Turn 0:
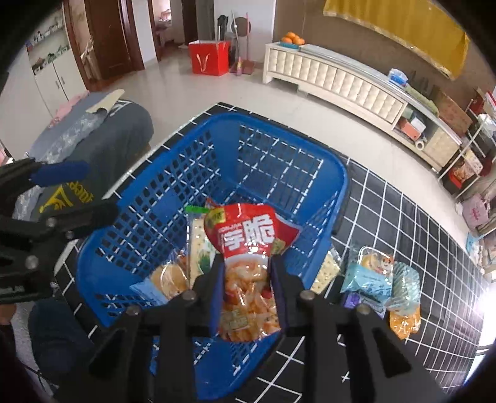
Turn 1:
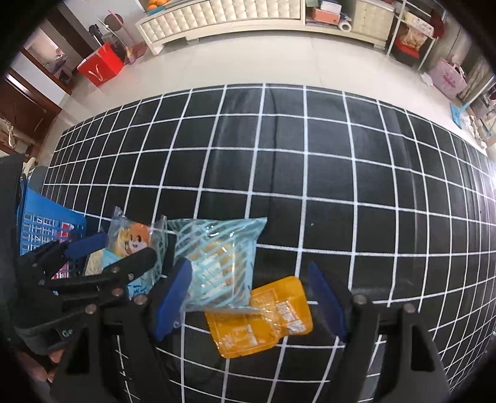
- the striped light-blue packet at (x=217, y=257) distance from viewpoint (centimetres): 13
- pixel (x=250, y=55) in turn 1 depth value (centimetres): 78
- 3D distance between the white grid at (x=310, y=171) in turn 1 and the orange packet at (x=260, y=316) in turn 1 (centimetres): 14
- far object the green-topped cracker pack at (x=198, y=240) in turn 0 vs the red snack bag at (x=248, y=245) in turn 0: green-topped cracker pack
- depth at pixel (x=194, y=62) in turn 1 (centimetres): 84
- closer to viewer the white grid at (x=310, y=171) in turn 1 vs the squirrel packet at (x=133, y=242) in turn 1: squirrel packet
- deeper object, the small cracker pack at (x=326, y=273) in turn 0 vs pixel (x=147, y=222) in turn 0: small cracker pack at (x=326, y=273) in turn 0
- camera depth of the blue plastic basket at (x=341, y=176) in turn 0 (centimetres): 17
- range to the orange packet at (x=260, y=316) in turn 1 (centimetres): 14
